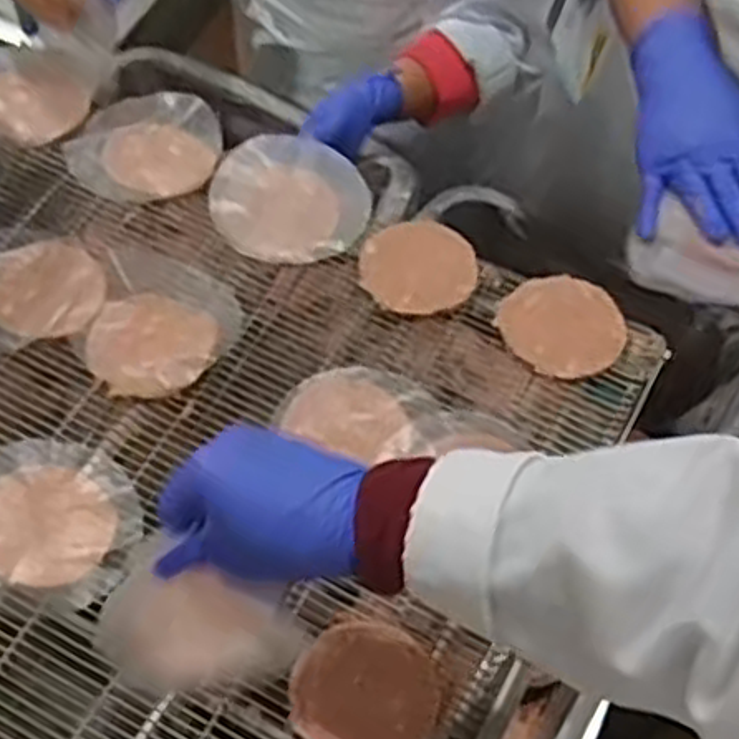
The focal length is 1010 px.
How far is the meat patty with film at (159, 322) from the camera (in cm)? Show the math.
Endpoints: (82, 333), (241, 333)
Actual span ≈ 11.2 cm
Apparent span = 241 - 82 = 159 px
Depth = focal length × actual span / apparent span = 1010 × 11.2 / 159 = 71.1 cm
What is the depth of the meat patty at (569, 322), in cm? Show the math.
Endpoints: (493, 324), (627, 324)
Actual span ≈ 9.5 cm
Apparent span = 627 - 493 = 134 px
Depth = focal length × actual span / apparent span = 1010 × 9.5 / 134 = 71.6 cm
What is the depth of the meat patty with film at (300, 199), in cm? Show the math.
Endpoints: (207, 199), (372, 199)
Actual span ≈ 12.7 cm
Apparent span = 372 - 207 = 165 px
Depth = focal length × actual span / apparent span = 1010 × 12.7 / 165 = 77.7 cm
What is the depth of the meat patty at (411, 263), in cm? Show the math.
Endpoints: (357, 269), (479, 269)
Actual span ≈ 8.9 cm
Apparent span = 479 - 357 = 122 px
Depth = focal length × actual span / apparent span = 1010 × 8.9 / 122 = 73.7 cm
